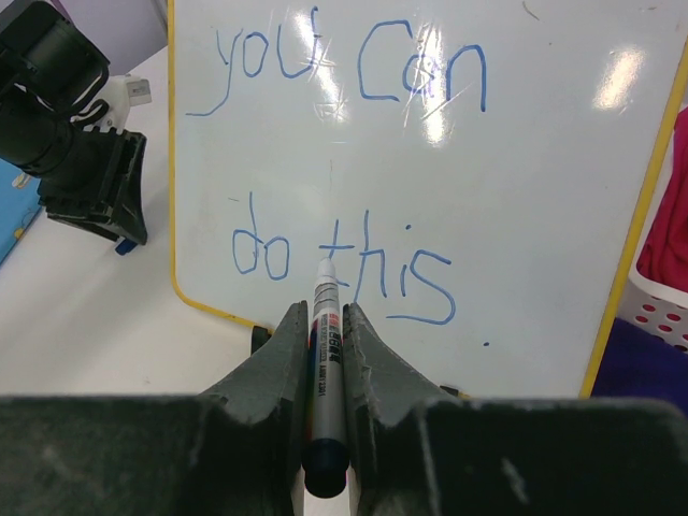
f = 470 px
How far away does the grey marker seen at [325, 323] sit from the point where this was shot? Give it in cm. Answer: 14.2 centimetres or so.
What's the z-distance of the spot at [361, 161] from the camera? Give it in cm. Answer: Maybe 31.7 centimetres.
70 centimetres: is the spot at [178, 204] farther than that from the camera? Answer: no
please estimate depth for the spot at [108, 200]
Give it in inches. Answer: Estimated at 17.0 inches.
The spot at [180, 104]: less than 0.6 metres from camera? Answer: yes
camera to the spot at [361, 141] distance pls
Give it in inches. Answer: That's 12.4 inches.
